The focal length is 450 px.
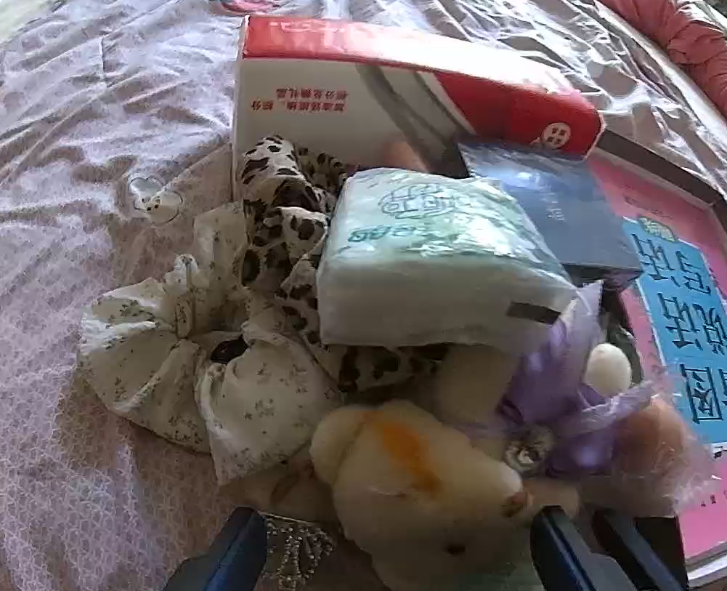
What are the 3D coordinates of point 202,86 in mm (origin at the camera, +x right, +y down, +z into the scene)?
(-106, -144, 261)

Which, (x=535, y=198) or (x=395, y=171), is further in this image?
(x=535, y=198)

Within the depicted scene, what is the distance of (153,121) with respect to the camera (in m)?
0.233

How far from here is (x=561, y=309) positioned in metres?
0.093

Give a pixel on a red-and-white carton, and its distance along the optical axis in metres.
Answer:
[378,83], 0.173 metres

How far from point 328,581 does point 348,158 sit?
16.9cm

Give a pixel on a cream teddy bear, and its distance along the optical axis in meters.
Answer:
(421, 491), 0.095 meters

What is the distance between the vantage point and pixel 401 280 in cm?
9.1

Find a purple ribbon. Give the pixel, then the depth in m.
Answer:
(559,396), 0.102 m

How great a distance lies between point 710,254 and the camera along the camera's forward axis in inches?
11.99

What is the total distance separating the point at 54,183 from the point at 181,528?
18.9 cm

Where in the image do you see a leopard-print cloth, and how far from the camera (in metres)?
[276, 207], 0.128 metres

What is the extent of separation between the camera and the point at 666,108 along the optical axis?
1.595 ft

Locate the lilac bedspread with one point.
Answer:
(7,251)

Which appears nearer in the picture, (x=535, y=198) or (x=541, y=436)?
(x=541, y=436)

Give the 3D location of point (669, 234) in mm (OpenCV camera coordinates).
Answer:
(238, -62, 294)

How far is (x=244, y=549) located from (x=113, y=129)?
243 mm

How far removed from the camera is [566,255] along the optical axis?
16.1 centimetres

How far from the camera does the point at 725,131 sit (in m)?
0.633

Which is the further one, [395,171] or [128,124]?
[128,124]

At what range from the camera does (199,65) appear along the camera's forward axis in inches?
10.95

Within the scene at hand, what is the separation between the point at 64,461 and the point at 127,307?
0.191ft

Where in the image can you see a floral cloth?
[232, 360]
